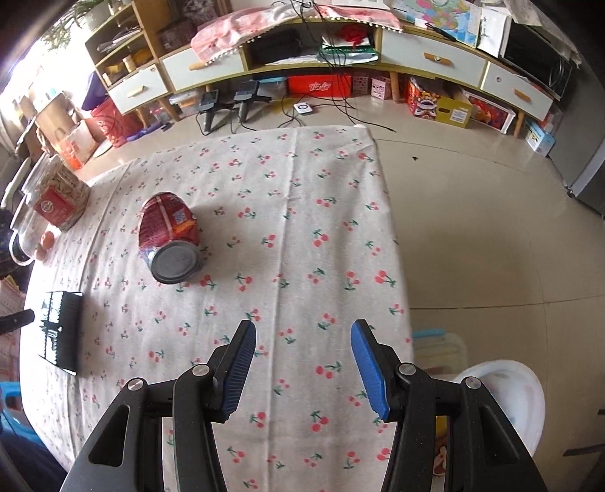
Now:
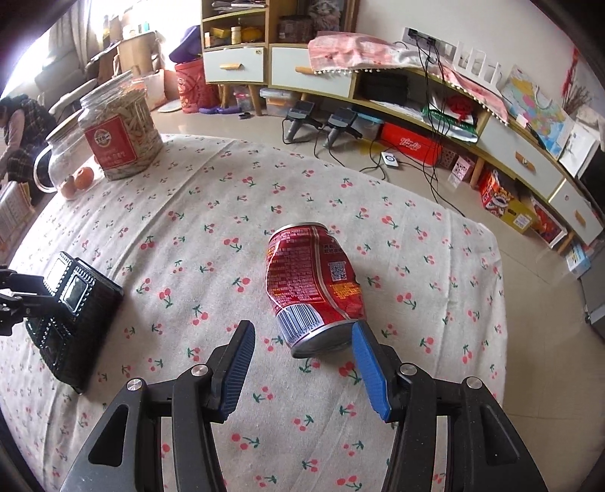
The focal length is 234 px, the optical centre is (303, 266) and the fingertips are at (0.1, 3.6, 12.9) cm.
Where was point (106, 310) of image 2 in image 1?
[76, 310]
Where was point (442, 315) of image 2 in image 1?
[283, 213]
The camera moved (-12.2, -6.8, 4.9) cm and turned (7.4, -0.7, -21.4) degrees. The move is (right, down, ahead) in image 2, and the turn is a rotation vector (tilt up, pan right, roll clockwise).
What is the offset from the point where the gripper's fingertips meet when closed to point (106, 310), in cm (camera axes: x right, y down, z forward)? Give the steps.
In image 1: (76, 310)
Lens distortion: too large to triangulate
Depth by eye ≈ 14.5 cm
Right of the camera ≈ -17.0 cm
Down from the camera ≈ 3.8 cm
From the fingertips = (right, down, depth) − fingertips = (-17.0, 3.8, 14.5) − (0.1, 3.6, 12.9) = (-17.1, 0.2, 1.6) cm
Would closing now pinch that exact spot? no
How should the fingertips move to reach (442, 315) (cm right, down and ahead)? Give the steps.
In image 1: (283, 213)
Lens distortion: too large to triangulate
Depth by eye ≈ 17.3 cm
Right of the camera ≈ 12.0 cm
Down from the camera ≈ 4.2 cm
From the fingertips = (right, down, depth) − fingertips = (12.0, 4.2, 17.3) − (0.1, 3.6, 12.9) = (11.9, 0.6, 4.4) cm
Would closing now pinch that exact spot? no
